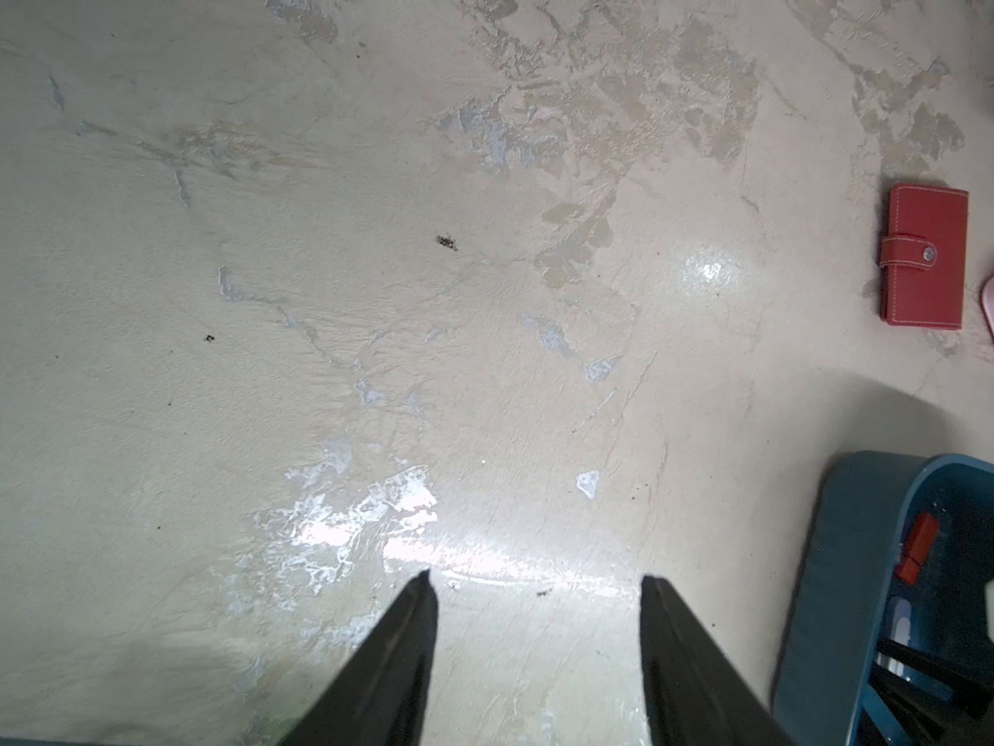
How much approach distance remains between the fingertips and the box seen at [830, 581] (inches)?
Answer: Something like 5.4 in.
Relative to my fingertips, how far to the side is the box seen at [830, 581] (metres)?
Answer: From here, 0.201 m to the right.
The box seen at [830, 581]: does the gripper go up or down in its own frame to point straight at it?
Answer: It's down.
